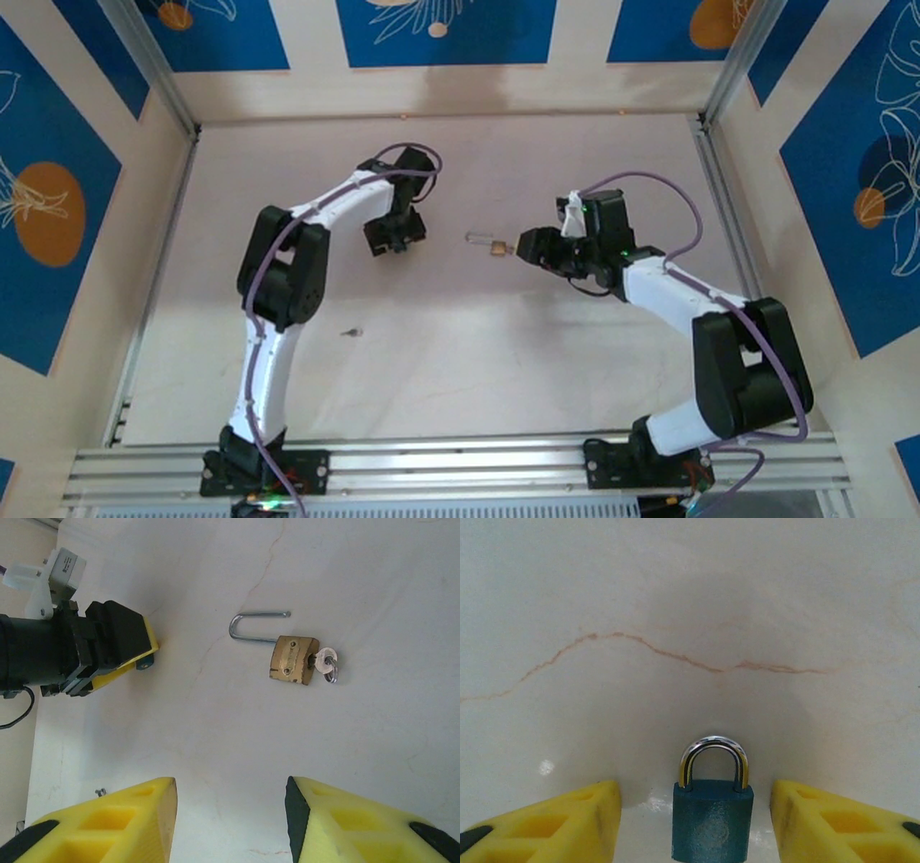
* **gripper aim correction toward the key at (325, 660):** 5.7 centimeters right and 1.1 centimeters up
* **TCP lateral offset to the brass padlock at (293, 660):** 3.8 centimeters right
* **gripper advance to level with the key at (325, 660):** 9.3 centimeters
